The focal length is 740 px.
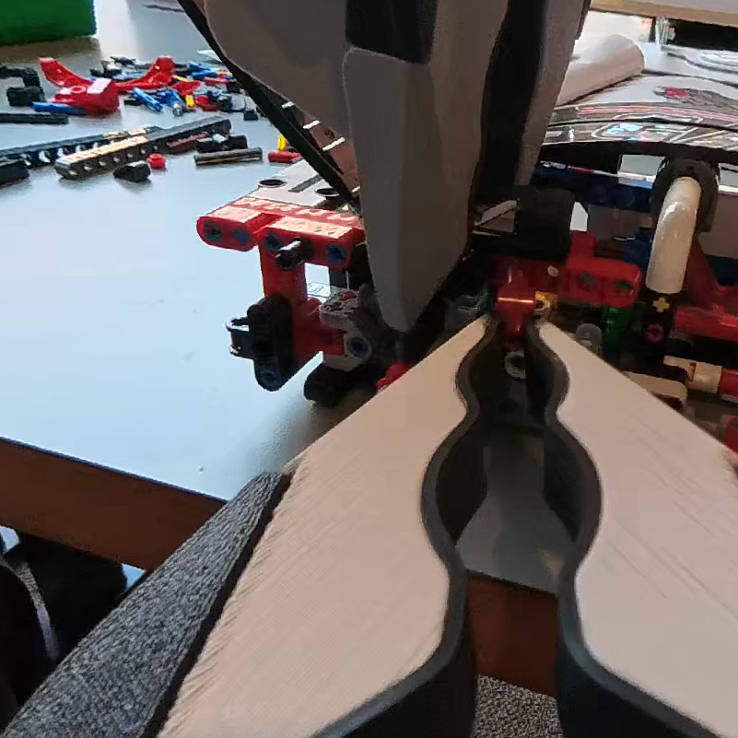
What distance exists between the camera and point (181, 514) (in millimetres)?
180

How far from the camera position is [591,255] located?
0.16m

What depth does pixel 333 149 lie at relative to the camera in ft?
0.58

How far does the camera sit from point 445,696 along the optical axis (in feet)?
0.23

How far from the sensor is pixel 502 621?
149mm

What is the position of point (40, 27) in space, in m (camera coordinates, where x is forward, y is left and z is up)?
(0.614, 0.224, 0.246)

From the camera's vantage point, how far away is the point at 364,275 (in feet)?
0.59

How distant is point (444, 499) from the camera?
9.4 centimetres

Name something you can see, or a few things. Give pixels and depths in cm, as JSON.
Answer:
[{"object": "white curved tube", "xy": [675, 232], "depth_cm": 14.6}]

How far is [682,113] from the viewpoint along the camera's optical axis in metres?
0.45
